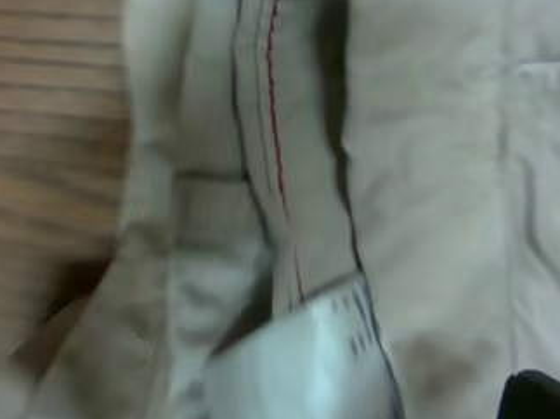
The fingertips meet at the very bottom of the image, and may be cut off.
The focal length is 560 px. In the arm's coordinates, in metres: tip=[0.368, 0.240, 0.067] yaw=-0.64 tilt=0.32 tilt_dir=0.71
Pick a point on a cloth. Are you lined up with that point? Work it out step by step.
Cloth: at (462, 92)
Where the gripper would land: (219, 283)
Offset right in the image ≈ 0.070 m
Offset up in the image ≈ 0.057 m
Image right, in the arm's axes = (cos(yaw), sin(yaw)) = (cos(-0.64), sin(-0.64)) = (0.802, -0.597)
Image up, in the arm's axes = (-sin(yaw), cos(yaw)) = (0.597, 0.802)
Move = offset right × image right + offset up × image up = 0.070 × (0.802, -0.597) + 0.057 × (0.597, 0.802) = (0.090, 0.004) m
New position = tip + move = (0.368, 0.240) + (0.090, 0.004) = (0.458, 0.244) m
Length of the move = √(0.090² + 0.004²) = 0.090 m
Lined up (within 0.02 m)? 0.090 ≥ 0.02, so no
